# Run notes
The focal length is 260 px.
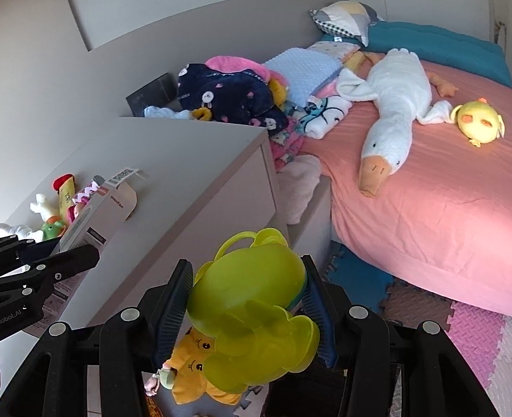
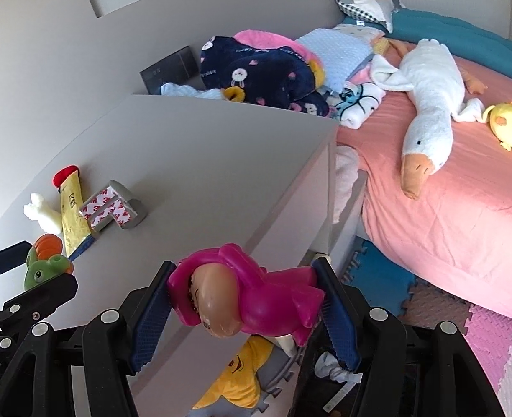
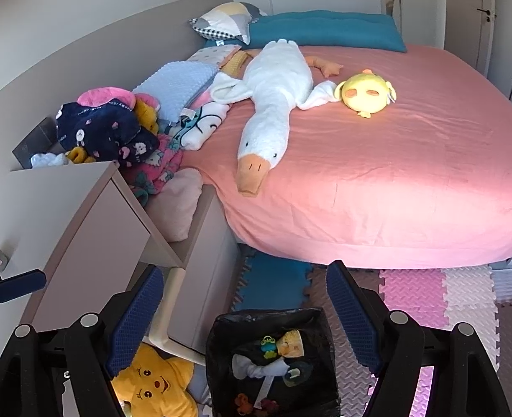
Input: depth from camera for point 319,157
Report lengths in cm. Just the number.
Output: 69.1
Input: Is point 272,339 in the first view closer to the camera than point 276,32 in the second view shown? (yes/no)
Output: yes
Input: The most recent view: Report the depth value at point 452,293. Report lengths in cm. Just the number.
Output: 75.5
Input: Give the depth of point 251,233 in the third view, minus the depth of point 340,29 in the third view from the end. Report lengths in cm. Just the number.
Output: -43.9
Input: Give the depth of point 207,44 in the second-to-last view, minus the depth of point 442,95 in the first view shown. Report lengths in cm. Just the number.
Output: -27.5
